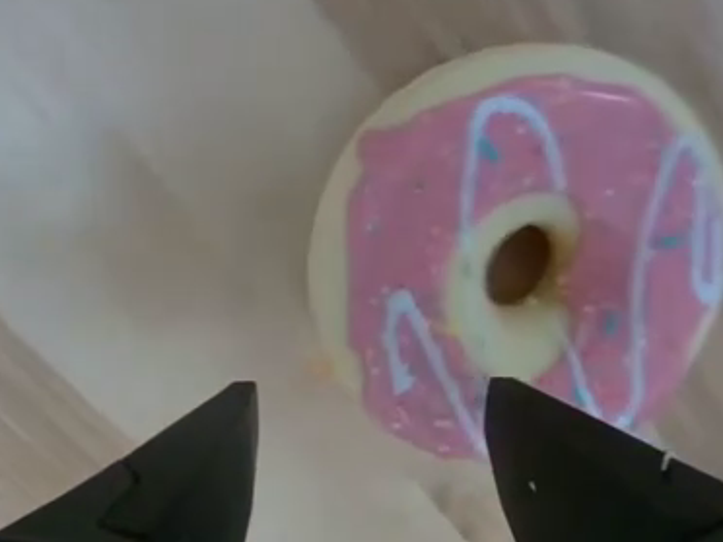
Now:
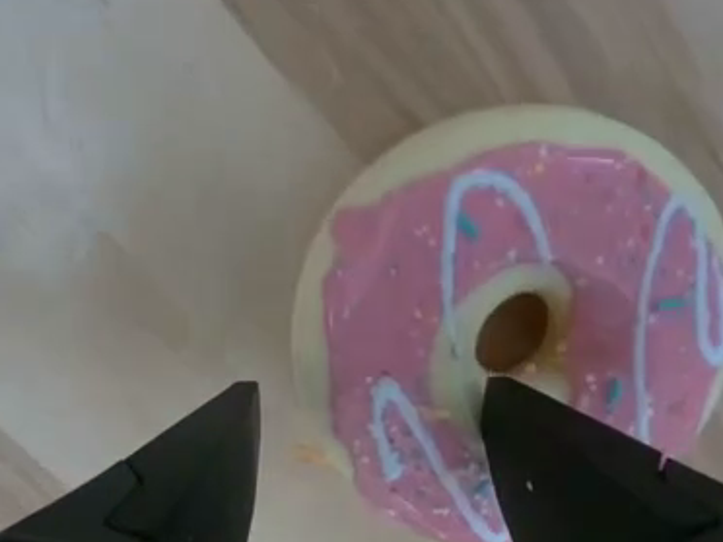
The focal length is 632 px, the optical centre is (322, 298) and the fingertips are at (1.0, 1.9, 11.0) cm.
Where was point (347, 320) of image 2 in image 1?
[369, 233]
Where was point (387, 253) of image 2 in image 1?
[411, 171]
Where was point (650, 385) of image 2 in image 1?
[644, 317]
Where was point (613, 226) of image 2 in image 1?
[623, 160]
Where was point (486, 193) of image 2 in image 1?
[508, 119]
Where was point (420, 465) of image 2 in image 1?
[427, 377]
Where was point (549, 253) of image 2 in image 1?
[562, 183]
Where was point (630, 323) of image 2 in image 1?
[631, 257]
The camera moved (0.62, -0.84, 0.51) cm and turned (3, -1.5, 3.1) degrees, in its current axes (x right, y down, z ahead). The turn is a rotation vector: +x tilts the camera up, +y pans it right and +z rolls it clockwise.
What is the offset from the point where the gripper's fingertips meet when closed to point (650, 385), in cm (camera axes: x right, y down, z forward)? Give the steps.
Match in image 1: (644, 317)
Lens distortion: small
Without the rotation = (644, 317) rotated by (-3, 1.5, -3.1) degrees = (667, 332)
Parallax in y = 332 - 385 = -53 px
Pixels from centre = 332 - 298 = 34 px
Depth = (focal length * move down - pixels from centre * move ahead) / parallax = (632 * (-0.84) - 34 * 0.51) / (-53) = (-530.88 - 17.34) / (-53) = -548.22 / (-53) = 10.3 cm
Right of the camera = (x - centre x) * depth / focal length = (650 - 322) * 10.3 / 632 = 5.3 cm
Down from the camera = (y - centre y) * depth / focal length = (385 - 298) * 10.3 / 632 = 1.4 cm
Offset = (right, down, depth) - fingertips = (5.3, 1.4, 10.3) - (1.0, 1.9, 11.0) = (4.3, -0.5, -0.7) cm
If I closed now, would that point be between the fingertips? maybe
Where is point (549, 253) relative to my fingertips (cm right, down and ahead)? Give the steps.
Match in image 1: (562, 183)
Lens distortion: small
Without the rotation = (562, 183) rotated by (-3, 1.5, -3.1) degrees = (573, 203)
Parallax in y = 203 - 253 = -50 px
Pixels from centre = 203 - 298 = -95 px
Depth = (focal length * move down - pixels from centre * move ahead) / parallax = (632 * (-0.84) - (-95) * 0.51) / (-50) = (-530.88 - (-48.45)) / (-50) = -482.43 / (-50) = 9.6 cm
Right of the camera = (x - centre x) * depth / focal length = (549 - 322) * 9.6 / 632 = 3.4 cm
Down from the camera = (y - centre y) * depth / focal length = (253 - 298) * 9.6 / 632 = -0.7 cm
Offset = (right, down, depth) - fingertips = (3.4, -0.7, 9.6) - (1.0, 1.9, 11.0) = (2.4, -2.6, -1.4) cm
If I closed now, would that point be between the fingertips? no
